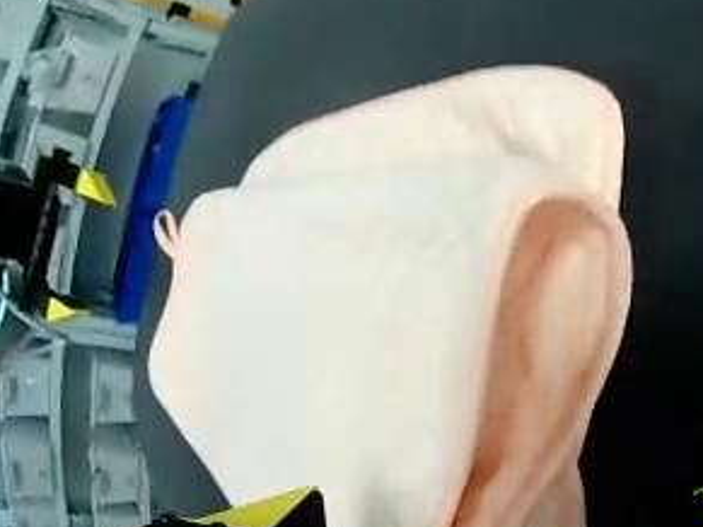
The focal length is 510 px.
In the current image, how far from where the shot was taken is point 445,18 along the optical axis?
23.1cm

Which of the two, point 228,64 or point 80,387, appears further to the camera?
point 80,387

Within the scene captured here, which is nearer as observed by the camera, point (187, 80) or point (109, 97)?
point (109, 97)

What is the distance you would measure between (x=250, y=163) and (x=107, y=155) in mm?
1945

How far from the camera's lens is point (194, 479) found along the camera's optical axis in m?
0.442

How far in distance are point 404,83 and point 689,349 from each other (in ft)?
0.621

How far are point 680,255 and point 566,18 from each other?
10.5cm

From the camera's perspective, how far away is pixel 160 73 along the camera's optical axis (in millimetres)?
2071

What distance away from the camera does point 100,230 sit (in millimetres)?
2061

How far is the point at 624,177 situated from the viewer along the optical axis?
0.129 m

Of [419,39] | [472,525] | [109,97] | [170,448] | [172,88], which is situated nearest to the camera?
[472,525]

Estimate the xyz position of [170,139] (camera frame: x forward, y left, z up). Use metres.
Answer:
(1.708, 0.667, 0.442)

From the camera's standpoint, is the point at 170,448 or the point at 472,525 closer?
the point at 472,525

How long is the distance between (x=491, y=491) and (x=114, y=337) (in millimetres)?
1938

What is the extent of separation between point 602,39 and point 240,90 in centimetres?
46.7

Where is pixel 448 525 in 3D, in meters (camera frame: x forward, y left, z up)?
(0.111, -0.021, -0.064)

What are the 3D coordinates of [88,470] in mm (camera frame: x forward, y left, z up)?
(1790, 1155, -764)

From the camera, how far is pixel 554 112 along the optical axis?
145 millimetres

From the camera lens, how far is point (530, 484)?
108 mm

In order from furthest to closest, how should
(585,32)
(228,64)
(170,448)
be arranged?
(228,64) > (170,448) > (585,32)

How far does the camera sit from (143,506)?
6.190 ft

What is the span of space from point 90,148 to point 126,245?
391 mm

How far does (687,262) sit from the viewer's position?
4.23 inches
